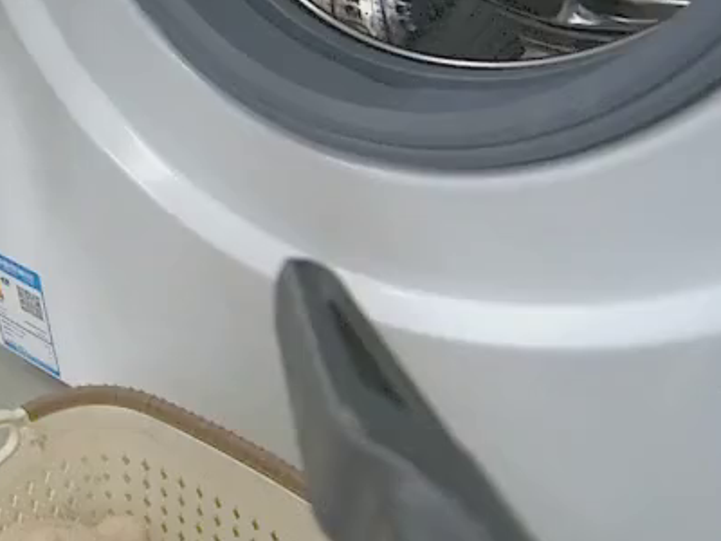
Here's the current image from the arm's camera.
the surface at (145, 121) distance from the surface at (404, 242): 164 millimetres
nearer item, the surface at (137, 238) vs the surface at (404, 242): the surface at (404, 242)
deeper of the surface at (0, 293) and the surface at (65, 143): the surface at (0, 293)
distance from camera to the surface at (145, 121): 498 millimetres
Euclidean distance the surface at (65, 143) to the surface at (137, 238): 74 millimetres
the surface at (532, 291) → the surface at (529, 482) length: 102 millimetres
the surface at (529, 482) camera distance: 472 millimetres
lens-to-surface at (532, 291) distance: 430 millimetres
